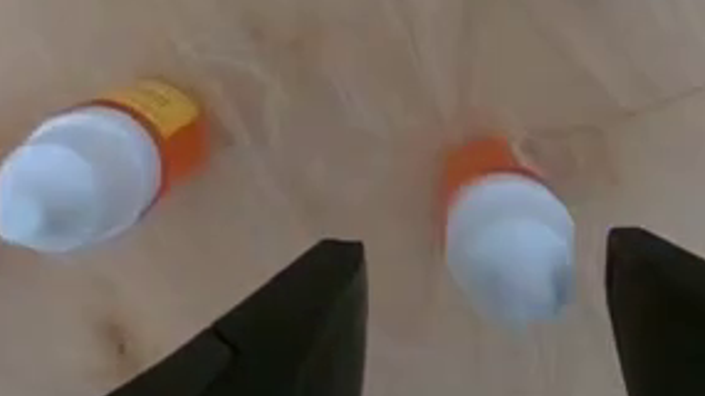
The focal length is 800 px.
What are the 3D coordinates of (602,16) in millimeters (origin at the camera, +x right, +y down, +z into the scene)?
(42, -30, 128)

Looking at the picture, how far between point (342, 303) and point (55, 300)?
0.279 feet

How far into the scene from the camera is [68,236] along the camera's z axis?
0.099 m

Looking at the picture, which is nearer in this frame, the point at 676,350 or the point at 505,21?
the point at 676,350

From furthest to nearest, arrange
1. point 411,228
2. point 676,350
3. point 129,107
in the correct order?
point 411,228
point 129,107
point 676,350

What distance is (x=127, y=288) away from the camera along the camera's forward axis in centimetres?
14.9

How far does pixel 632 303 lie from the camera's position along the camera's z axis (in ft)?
0.312

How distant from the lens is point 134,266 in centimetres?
14.8

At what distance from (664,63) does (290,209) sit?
6.9 cm

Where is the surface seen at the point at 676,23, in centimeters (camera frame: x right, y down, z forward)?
(5.4, -2.9, 12.8)

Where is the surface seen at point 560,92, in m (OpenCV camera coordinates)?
(0.035, -0.018, 0.132)

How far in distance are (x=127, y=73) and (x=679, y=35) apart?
9.4 cm

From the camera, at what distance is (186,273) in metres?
0.147

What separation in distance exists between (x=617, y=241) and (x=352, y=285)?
0.036m

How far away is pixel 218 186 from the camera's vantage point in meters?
0.142

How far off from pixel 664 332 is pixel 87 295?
103 mm

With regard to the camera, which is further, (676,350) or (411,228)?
(411,228)

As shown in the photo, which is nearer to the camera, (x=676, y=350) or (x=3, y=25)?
(x=676, y=350)

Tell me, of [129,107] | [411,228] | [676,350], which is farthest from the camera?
[411,228]

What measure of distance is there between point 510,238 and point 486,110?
0.046 metres

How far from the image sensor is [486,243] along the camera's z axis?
94mm

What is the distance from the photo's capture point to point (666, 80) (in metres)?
0.130

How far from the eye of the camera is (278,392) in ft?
0.211
